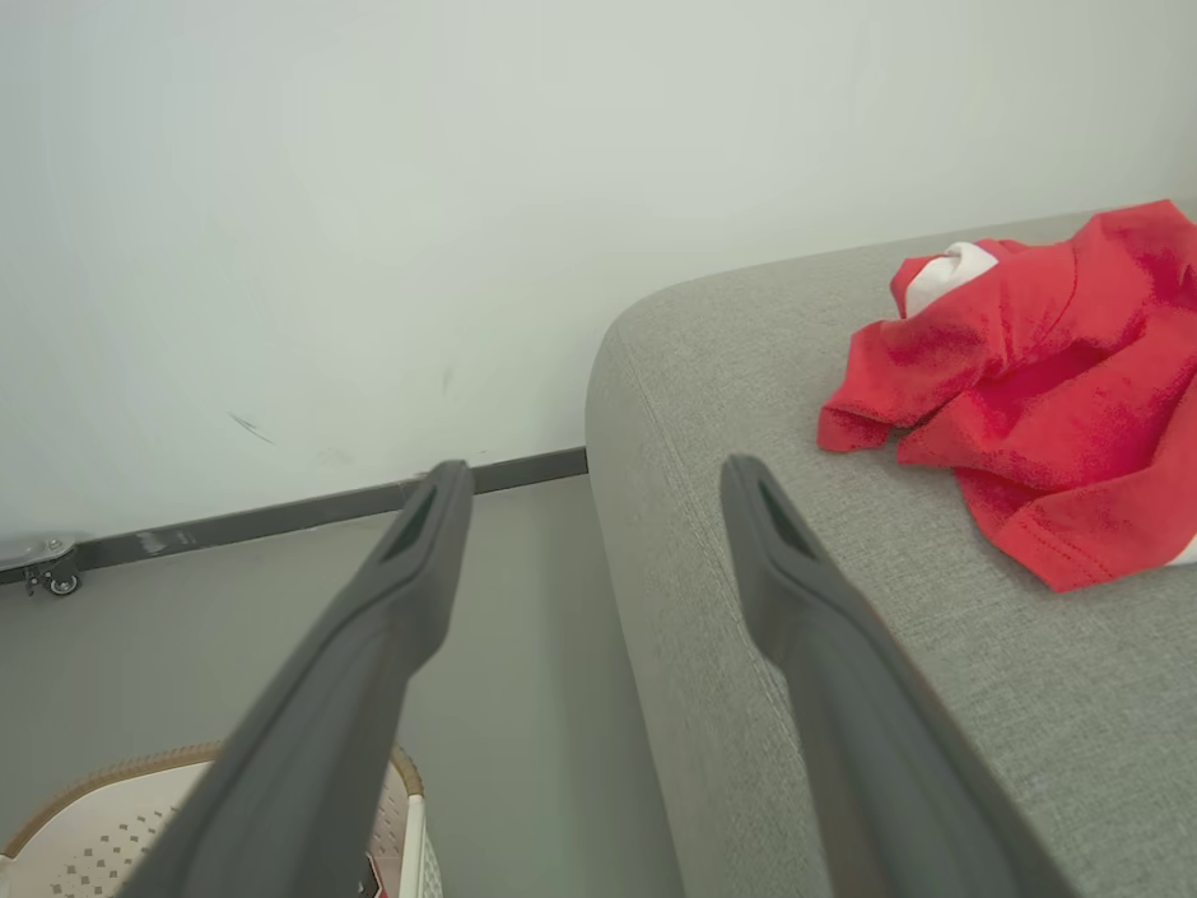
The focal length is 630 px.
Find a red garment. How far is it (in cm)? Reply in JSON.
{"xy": [1074, 380], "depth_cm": 23.7}
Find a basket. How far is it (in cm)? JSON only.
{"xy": [66, 861], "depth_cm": 44.0}
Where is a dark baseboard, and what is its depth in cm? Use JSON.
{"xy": [173, 539], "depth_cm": 89.5}
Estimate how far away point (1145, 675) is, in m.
0.199
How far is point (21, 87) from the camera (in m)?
0.581
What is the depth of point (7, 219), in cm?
64.5
